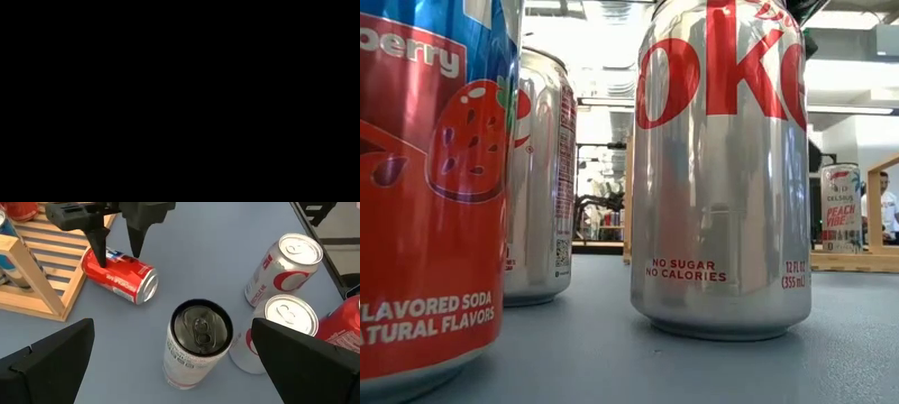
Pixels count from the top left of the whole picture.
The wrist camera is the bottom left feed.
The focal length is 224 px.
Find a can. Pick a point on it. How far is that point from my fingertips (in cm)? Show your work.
Where the fingertips would meet: at (173, 327), depth ~ 11.0 cm
Can: at (119, 277), depth ~ 34.7 cm
Ahead = object depth - fingertip depth = 34.7 - 11.0 = 23.7 cm
Right of the fingertips ~ -6.1 cm
Down from the fingertips ~ -3.7 cm
Total distance = sqrt(ahead**2 + right**2 + down**2) = sqrt(23.7**2 + (-6.1)**2 + (-3.7)**2) = 24.8 cm
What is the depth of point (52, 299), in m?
0.317
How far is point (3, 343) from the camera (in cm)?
33.8
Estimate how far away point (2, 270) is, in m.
0.343
